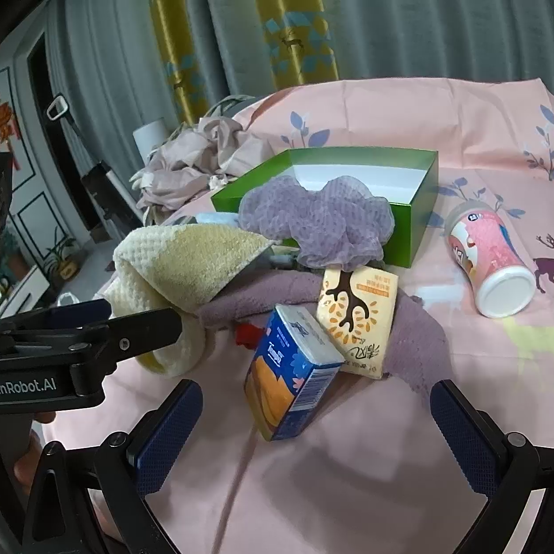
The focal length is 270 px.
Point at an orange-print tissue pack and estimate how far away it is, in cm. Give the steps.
Location: (359, 323)
Edge pixels: (346, 362), (363, 266)
Apparent span = sqrt((363 - 346)^2 + (362 - 266)^2) = 97 px
True span ≈ 6.5 cm
Distance from the camera = focal length * true span / apparent span = 270 * 6.5 / 97 = 18.1 cm
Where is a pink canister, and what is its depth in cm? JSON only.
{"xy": [492, 265], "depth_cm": 17.9}
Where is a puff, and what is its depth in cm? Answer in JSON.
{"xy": [320, 221], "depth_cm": 16.6}
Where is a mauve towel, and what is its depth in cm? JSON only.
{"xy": [267, 296], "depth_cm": 19.4}
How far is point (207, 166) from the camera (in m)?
0.542
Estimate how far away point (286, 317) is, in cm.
15.2
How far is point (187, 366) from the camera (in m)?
0.217
